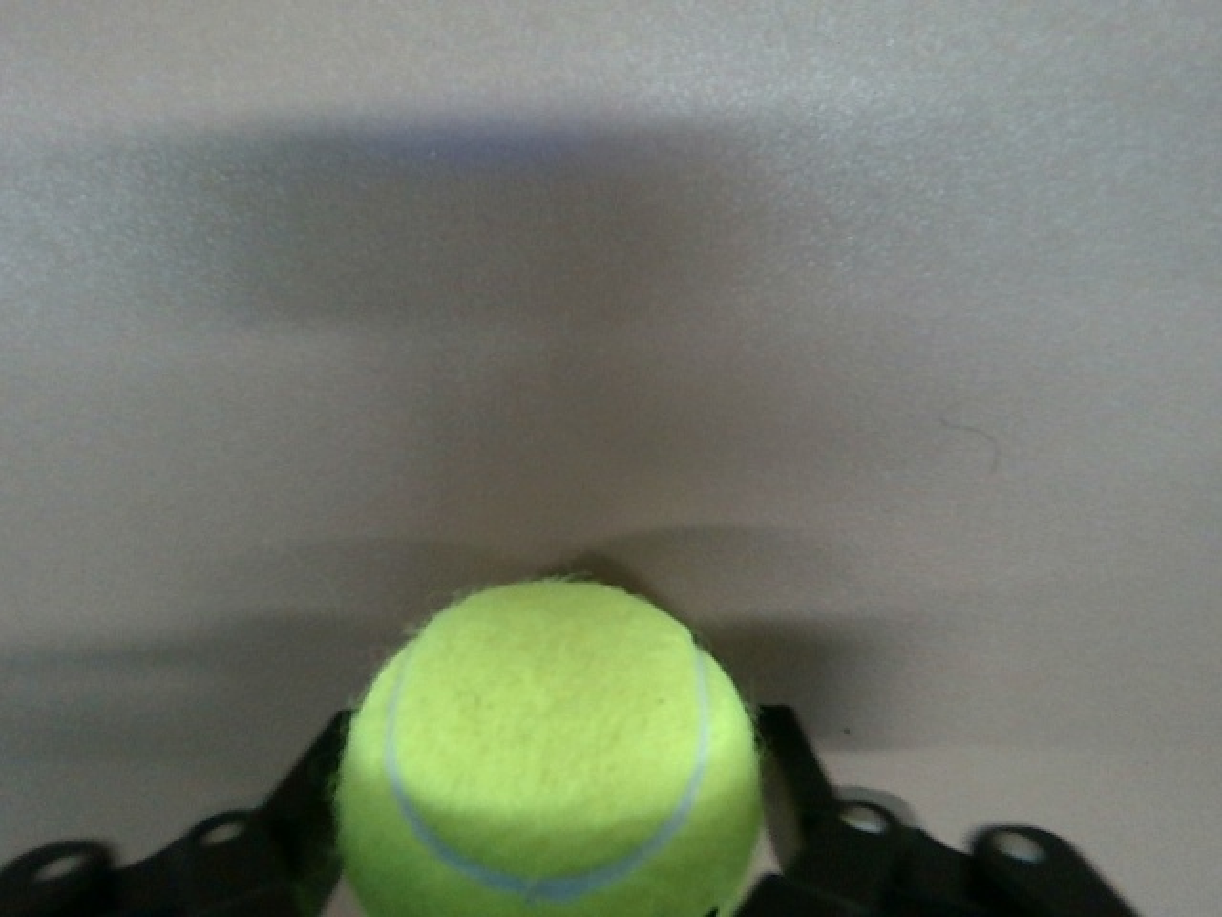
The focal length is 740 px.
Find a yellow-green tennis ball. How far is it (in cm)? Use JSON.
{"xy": [548, 763], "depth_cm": 10.7}
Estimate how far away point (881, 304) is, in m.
0.127
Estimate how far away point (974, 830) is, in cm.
16.6
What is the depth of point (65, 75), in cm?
12.0
